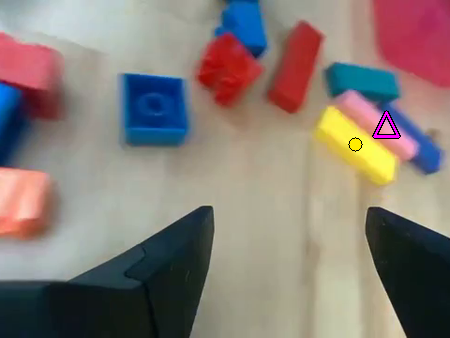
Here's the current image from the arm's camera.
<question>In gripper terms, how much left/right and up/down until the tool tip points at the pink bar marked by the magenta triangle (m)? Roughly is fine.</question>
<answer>Aligning the claw with the pink bar marked by the magenta triangle in the gripper's own frame takes 0.09 m right and 0.01 m up.</answer>
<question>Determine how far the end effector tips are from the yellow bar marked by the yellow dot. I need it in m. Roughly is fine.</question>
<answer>The gap between the jaw tips and the yellow bar marked by the yellow dot is about 0.14 m.</answer>
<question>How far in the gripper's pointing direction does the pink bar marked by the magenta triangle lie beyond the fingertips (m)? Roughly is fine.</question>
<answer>Looking down the gripper's axis, the fingertips are behind the pink bar marked by the magenta triangle by 0.14 m.</answer>
